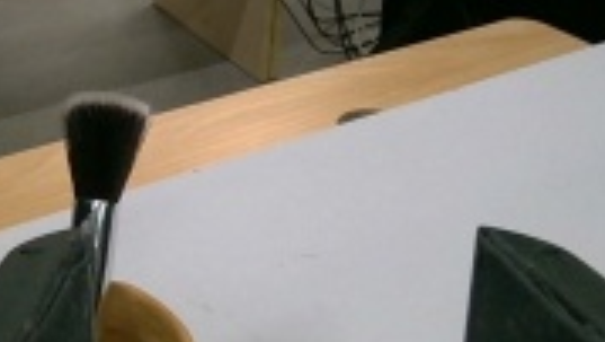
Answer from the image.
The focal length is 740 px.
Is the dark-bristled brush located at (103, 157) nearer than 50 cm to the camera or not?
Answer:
Yes.
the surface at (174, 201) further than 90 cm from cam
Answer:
No.
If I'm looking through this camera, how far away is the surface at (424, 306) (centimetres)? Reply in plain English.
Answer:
The depth of the surface at (424, 306) is 33.6 cm.
